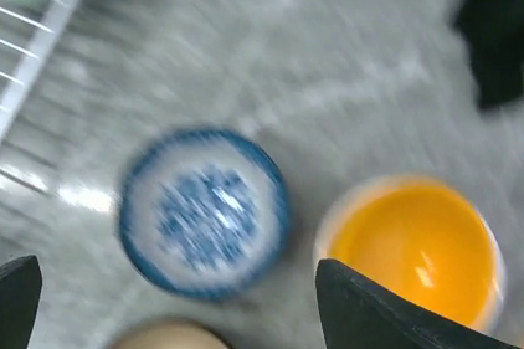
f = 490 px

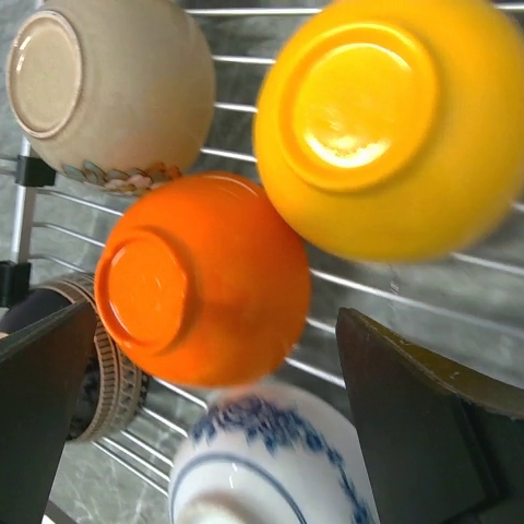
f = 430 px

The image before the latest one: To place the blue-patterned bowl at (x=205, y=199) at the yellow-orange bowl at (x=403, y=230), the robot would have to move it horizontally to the right in the image.
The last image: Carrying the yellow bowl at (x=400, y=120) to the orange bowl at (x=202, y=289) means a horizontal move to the left in the frame.
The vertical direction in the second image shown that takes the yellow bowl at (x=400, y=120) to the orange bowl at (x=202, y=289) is down.
